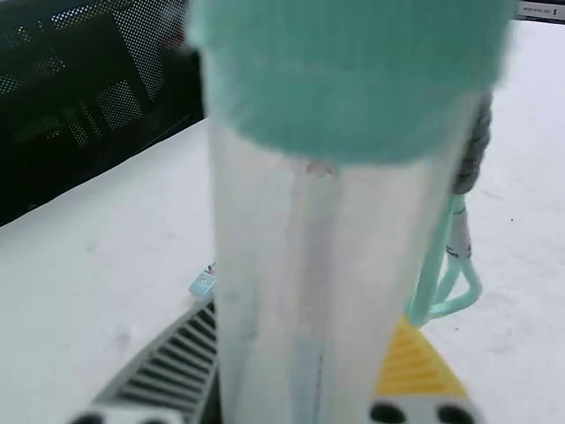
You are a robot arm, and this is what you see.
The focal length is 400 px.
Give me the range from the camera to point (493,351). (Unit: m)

About 0.222 m

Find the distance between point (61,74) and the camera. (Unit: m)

About 0.516 m

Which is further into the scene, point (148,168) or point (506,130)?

Point (148,168)

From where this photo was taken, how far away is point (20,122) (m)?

About 0.515 m

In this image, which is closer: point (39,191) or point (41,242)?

Point (41,242)

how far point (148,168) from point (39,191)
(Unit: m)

About 0.231 m

